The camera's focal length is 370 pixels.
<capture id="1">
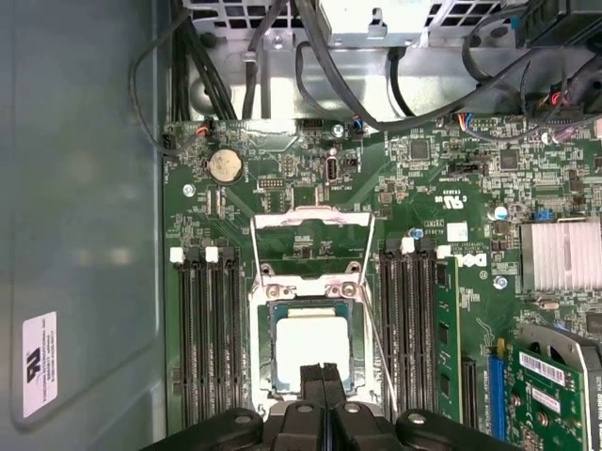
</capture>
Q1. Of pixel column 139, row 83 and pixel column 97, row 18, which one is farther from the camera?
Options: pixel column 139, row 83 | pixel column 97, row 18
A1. pixel column 139, row 83

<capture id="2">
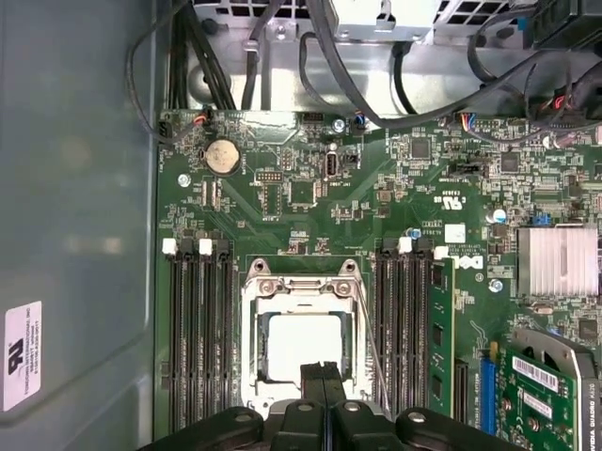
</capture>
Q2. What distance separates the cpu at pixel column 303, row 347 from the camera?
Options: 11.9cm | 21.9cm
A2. 21.9cm

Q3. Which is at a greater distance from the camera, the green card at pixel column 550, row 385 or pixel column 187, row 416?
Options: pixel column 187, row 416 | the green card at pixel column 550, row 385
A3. pixel column 187, row 416

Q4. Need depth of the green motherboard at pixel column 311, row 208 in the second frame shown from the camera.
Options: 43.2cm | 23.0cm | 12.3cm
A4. 23.0cm

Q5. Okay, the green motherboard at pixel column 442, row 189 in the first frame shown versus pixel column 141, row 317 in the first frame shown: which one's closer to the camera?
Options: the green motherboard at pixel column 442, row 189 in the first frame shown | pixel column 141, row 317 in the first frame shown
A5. pixel column 141, row 317 in the first frame shown

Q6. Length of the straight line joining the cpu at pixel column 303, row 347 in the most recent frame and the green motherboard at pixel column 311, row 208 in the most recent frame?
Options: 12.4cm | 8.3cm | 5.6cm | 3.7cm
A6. 8.3cm

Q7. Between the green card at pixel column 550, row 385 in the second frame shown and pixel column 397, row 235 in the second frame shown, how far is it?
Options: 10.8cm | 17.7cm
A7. 10.8cm

